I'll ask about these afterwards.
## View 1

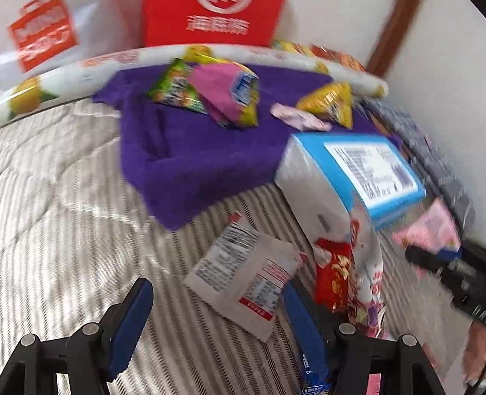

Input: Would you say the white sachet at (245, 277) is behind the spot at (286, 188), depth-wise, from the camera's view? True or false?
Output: false
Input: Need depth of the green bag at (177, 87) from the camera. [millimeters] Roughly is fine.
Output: 236 mm
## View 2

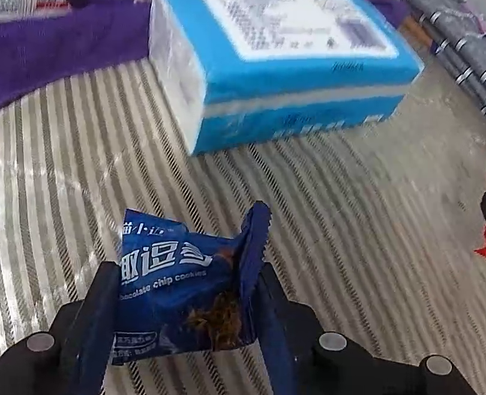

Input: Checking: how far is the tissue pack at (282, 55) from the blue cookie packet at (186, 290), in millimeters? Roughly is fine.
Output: 118 mm
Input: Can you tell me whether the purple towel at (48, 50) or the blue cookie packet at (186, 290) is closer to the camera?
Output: the blue cookie packet
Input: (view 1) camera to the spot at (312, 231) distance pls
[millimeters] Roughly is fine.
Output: 185 mm
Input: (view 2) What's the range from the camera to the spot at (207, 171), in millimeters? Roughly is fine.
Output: 193 mm
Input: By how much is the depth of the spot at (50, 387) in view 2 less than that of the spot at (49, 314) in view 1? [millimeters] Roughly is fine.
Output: 43 mm
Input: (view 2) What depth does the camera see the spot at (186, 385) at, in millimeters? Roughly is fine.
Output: 138 mm
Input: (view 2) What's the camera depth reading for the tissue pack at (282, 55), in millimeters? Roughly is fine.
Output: 167 mm
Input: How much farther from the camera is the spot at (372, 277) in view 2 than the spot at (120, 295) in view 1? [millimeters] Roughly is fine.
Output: 59 mm
